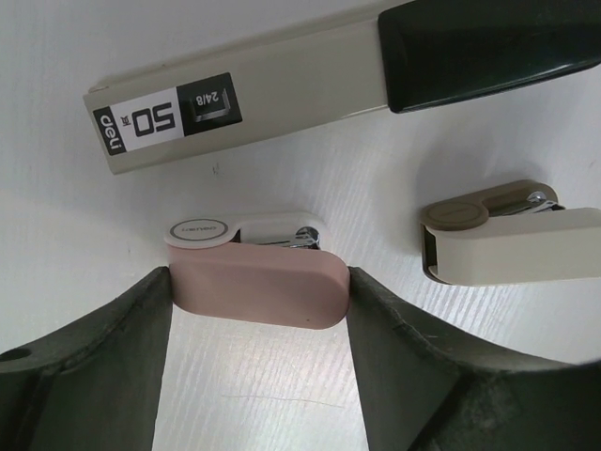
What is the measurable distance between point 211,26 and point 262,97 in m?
0.049

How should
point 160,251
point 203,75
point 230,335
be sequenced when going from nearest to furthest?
point 203,75
point 160,251
point 230,335

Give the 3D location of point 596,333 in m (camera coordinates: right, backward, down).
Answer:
(0.162, -0.235, 0.059)

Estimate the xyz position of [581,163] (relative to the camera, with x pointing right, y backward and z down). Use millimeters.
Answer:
(125, -192, -28)

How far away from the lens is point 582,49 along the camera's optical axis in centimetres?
10.7

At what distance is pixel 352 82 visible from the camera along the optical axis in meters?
0.106

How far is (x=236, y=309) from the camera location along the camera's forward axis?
0.133 metres

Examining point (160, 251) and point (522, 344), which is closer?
point (160, 251)

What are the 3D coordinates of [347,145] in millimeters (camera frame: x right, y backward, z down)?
(18, -162, -31)

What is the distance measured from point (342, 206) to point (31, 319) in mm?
136

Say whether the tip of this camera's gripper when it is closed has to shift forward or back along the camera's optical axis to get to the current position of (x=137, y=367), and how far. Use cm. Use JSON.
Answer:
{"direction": "back", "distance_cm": 5.1}

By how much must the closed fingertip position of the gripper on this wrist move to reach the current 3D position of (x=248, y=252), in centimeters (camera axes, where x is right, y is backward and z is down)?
(-0.2, 1.5, -1.0)

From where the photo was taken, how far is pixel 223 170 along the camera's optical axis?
0.502 ft

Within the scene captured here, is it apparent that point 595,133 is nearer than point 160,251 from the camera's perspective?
No

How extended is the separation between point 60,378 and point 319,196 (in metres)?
0.121

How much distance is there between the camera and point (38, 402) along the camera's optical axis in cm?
5.4

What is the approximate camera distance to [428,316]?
0.100m

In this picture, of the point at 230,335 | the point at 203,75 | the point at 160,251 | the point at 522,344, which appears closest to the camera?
the point at 203,75

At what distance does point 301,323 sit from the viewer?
0.132 m

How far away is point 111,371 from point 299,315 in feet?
0.210

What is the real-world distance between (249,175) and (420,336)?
3.70 inches

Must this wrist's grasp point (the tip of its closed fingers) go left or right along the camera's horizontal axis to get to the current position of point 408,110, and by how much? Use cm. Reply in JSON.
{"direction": "right", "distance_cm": 4.3}

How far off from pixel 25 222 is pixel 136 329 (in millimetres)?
81

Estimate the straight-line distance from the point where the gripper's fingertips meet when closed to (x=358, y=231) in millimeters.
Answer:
51

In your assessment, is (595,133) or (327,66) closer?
(327,66)

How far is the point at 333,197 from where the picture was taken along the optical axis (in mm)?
168

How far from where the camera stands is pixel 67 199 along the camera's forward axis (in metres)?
0.142
